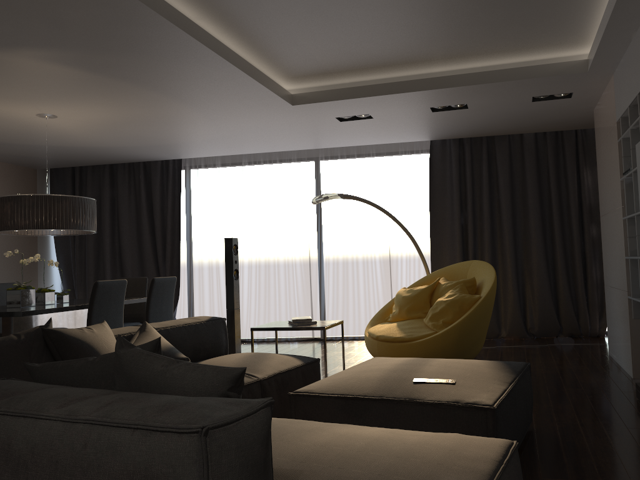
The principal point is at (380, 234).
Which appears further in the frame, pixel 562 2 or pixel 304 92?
pixel 304 92

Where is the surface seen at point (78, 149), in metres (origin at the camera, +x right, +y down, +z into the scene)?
(-3.57, -1.01, 6.49)

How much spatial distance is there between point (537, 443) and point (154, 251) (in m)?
6.21

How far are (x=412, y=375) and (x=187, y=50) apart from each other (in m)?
2.61

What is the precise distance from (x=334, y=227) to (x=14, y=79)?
13.5 ft

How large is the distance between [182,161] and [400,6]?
16.7 feet

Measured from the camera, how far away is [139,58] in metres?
3.82

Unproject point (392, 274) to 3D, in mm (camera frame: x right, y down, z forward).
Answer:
(155, 532, 7291)

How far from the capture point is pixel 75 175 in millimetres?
7761

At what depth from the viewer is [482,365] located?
3058 millimetres

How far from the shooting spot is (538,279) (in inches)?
263

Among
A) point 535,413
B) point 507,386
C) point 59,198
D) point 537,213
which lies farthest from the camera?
point 537,213

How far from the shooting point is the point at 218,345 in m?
3.95

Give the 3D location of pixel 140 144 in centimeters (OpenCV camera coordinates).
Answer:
(-277, -105, 637)

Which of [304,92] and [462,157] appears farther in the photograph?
[462,157]

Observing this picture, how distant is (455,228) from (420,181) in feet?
2.89

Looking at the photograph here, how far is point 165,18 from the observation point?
3.23 m

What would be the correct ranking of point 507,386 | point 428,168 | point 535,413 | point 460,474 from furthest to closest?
1. point 428,168
2. point 535,413
3. point 507,386
4. point 460,474

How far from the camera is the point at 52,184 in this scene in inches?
310

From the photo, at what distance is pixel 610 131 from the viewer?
4.80 m

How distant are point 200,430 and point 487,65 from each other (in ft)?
14.0

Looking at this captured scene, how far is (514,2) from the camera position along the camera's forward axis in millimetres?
3609
